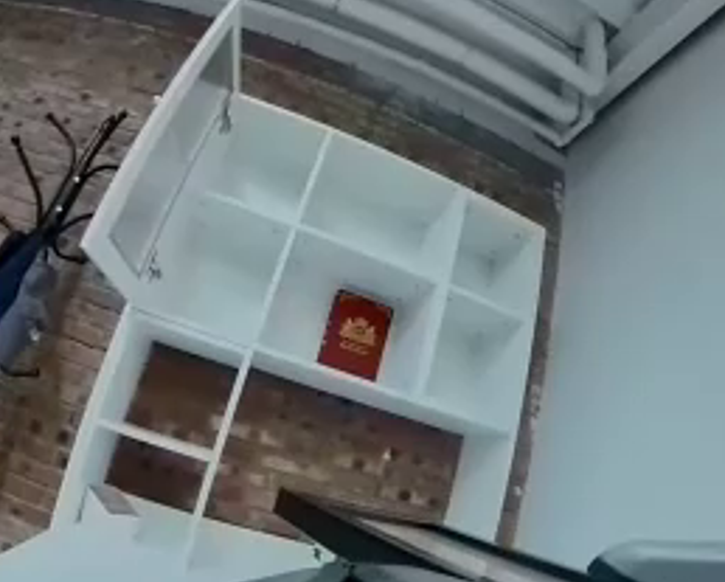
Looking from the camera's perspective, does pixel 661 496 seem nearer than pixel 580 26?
Yes

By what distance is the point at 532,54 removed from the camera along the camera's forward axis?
4.866ft

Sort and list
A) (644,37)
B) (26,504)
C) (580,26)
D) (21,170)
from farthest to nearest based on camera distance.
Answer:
(580,26), (644,37), (21,170), (26,504)

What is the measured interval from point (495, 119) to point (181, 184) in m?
1.517

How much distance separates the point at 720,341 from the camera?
1.013 m

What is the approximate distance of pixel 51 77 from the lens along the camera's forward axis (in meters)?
1.382

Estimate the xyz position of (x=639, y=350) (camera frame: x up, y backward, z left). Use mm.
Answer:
(-167, -1267, -917)

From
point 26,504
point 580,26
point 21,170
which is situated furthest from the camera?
point 580,26

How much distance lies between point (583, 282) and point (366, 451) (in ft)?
3.630

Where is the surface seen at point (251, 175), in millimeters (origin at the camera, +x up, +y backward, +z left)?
(385, -1373, 359)

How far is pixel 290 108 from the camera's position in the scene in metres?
1.637

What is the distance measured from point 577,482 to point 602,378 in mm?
370

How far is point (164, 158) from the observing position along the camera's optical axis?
83.0cm

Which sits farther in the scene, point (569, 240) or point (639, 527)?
point (569, 240)

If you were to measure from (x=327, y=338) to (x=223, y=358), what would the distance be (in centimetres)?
31.6

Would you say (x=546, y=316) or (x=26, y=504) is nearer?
(x=26, y=504)

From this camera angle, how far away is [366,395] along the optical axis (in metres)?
1.104

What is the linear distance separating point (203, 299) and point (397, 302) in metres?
0.588

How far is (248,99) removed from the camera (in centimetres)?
118.7

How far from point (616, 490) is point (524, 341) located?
554 mm

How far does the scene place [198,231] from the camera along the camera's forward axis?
123.5 cm

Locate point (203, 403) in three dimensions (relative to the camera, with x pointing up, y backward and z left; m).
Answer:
(-0.325, -1.173, 0.472)

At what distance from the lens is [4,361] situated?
2.660 ft
